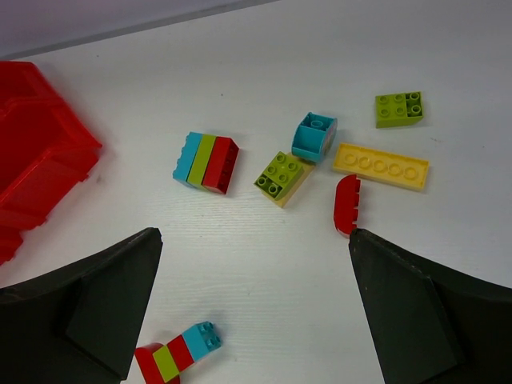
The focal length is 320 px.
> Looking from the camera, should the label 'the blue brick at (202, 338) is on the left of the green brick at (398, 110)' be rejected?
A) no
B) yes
A
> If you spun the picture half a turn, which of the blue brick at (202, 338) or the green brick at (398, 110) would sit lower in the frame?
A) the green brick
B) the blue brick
A
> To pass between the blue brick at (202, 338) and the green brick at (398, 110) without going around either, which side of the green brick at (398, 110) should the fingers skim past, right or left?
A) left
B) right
A
